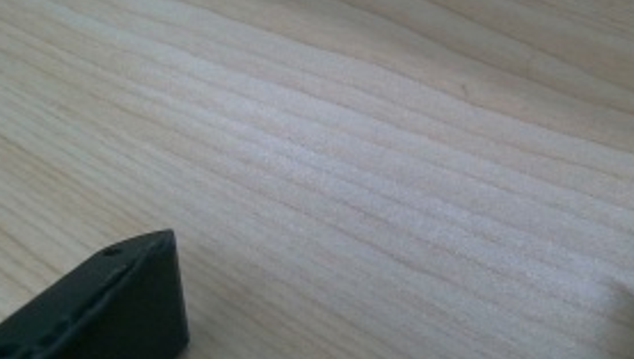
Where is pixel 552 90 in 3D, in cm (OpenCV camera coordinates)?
(5.8, -2.2, 11.8)

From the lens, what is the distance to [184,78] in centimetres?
13.2

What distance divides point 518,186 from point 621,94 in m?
0.039

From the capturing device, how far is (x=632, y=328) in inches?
3.47

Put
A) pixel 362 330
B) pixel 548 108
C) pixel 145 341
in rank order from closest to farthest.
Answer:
1. pixel 145 341
2. pixel 362 330
3. pixel 548 108

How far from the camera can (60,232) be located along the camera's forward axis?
11.3 cm

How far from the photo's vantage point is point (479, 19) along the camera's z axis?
13.2cm

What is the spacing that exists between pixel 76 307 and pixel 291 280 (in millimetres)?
46

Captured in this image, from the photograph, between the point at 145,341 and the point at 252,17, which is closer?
the point at 145,341

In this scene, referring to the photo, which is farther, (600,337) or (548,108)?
(548,108)

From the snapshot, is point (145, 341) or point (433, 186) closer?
point (145, 341)

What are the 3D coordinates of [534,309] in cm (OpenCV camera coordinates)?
(4.3, 2.6, 9.2)

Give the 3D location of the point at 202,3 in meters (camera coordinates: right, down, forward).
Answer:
(-0.031, -0.048, 0.145)

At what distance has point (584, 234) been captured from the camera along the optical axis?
9.9 cm

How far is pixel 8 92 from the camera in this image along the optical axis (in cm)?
13.5

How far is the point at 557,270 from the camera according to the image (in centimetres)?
9.6

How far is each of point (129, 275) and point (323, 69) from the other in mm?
76

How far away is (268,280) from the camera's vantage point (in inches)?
4.03

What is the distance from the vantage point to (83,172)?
120 millimetres

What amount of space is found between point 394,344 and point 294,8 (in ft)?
0.310

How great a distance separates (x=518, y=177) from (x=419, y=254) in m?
0.029

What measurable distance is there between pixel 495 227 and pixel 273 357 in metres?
0.052

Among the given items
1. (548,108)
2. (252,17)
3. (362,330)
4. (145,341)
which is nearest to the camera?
(145,341)
